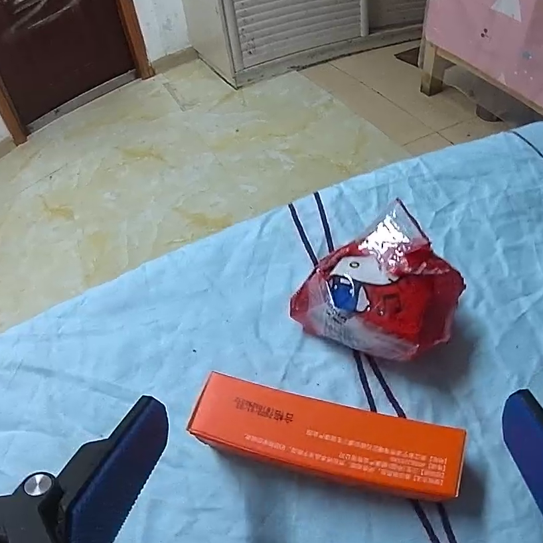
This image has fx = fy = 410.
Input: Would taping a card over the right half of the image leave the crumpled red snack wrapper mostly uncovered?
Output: no
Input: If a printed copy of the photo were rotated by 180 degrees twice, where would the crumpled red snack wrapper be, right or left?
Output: right
